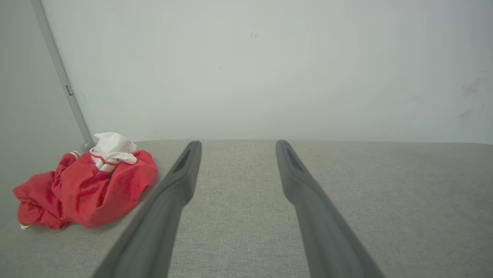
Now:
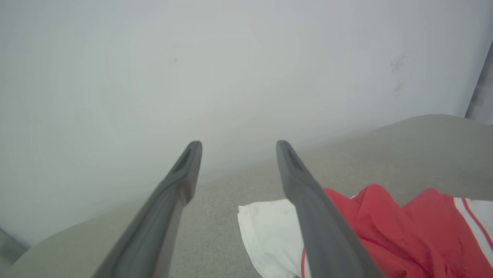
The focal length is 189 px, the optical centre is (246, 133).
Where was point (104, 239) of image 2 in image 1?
[175, 150]
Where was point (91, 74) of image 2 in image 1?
[187, 34]
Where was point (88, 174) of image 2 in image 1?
[163, 114]
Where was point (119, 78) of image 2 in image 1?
[206, 42]
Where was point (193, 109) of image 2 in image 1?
[256, 79]
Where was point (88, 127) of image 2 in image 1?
[174, 76]
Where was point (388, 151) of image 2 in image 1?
[432, 150]
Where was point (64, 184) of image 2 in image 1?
[145, 117]
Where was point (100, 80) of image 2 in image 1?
[193, 40]
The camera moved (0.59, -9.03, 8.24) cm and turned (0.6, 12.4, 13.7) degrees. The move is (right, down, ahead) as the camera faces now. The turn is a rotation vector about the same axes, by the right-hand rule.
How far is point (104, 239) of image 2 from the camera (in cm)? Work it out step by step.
Match in image 1: (175, 150)
Lens distortion: too large to triangulate
Depth ~ 31.6 cm
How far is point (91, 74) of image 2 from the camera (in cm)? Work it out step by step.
Match in image 1: (187, 34)
Lens distortion: too large to triangulate
Depth ~ 43.0 cm
